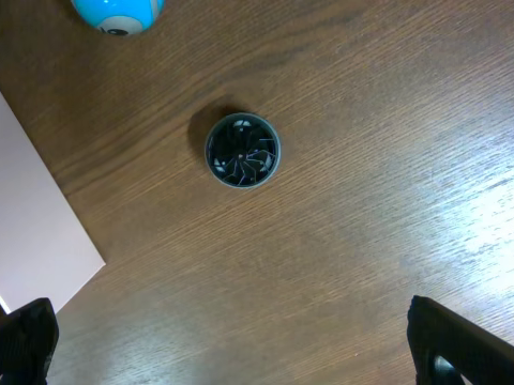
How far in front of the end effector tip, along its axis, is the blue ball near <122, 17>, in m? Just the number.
0.156
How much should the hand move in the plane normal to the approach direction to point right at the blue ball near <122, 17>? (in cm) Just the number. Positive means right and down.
[-6.0, -8.0]
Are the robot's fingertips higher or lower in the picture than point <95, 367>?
higher
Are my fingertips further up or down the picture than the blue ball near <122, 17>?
down
